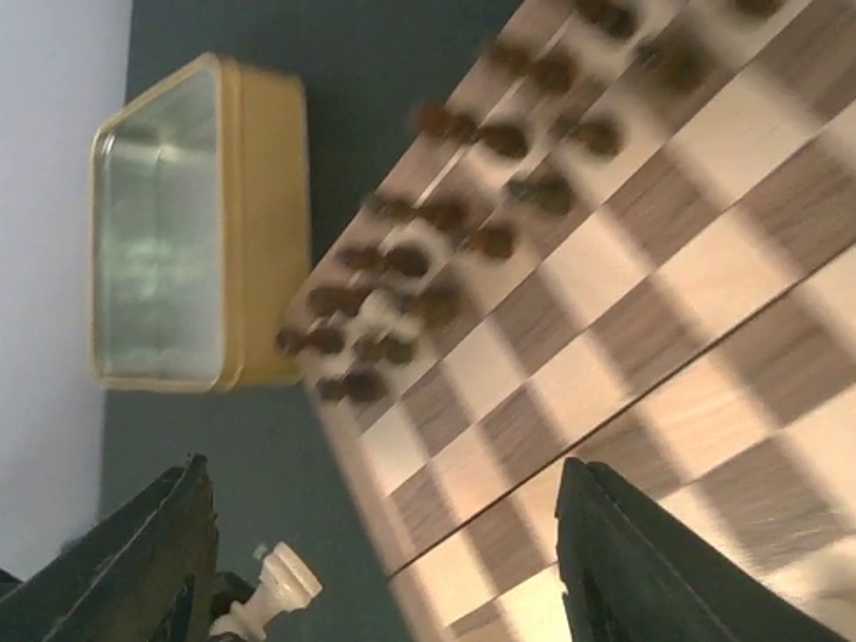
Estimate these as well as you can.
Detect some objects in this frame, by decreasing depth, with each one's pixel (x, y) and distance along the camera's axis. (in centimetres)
1. yellow plastic container: [201, 245]; 48.7 cm
2. brown chess piece: [321, 339]; 32.3 cm
3. brown chess piece: [365, 386]; 30.7 cm
4. brown chess piece: [326, 300]; 28.8 cm
5. brown chess piece: [407, 259]; 28.5 cm
6. brown chess piece: [373, 348]; 28.3 cm
7. brown chess piece: [434, 306]; 27.2 cm
8. brown chess piece: [447, 215]; 27.1 cm
9. brown chess piece: [495, 241]; 25.2 cm
10. brown chess piece: [501, 138]; 24.8 cm
11. brown chess piece: [555, 72]; 24.0 cm
12. brown chess piece: [551, 194]; 23.4 cm
13. brown chess piece: [433, 121]; 22.8 cm
14. brown chess piece: [513, 58]; 22.5 cm
15. brown chess piece: [600, 135]; 22.3 cm
16. brown chess piece: [677, 65]; 20.8 cm

